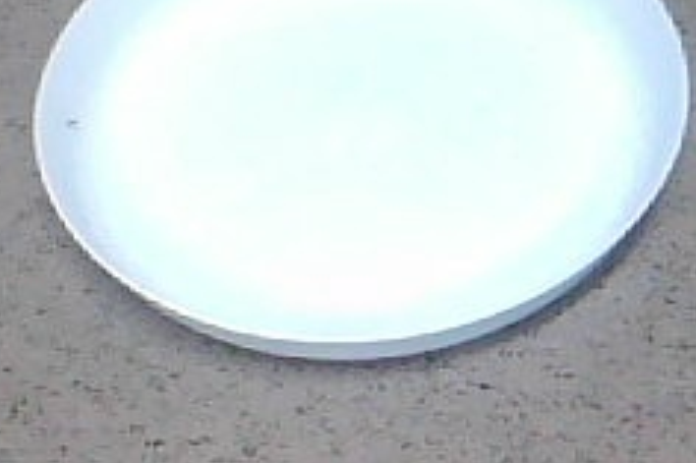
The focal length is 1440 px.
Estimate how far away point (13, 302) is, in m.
0.401
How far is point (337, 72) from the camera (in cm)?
43.7
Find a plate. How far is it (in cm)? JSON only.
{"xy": [352, 116], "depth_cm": 42.5}
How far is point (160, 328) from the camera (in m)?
0.391
